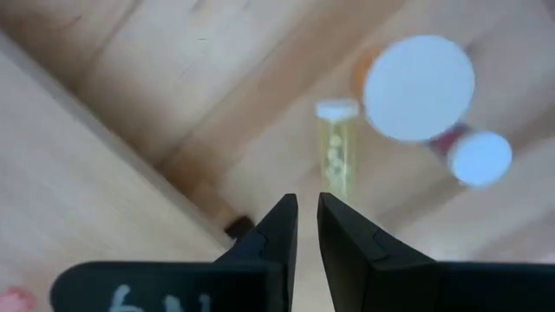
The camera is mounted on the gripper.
The z-distance from the camera to the spot at pixel x=474, y=226 is 23 centimeters.
From where the picture was taken, the spot at pixel x=325, y=72 is about 19 centimeters away.
The distance between the camera and the spot at pixel x=391, y=191 comes out to 22 centimeters.
Measured from the camera, the spot at pixel x=313, y=290 sits behind the spot at pixel x=69, y=12 by 7 centimeters.
In camera coordinates, the spot at pixel x=180, y=98 has a depth of 20 centimeters.
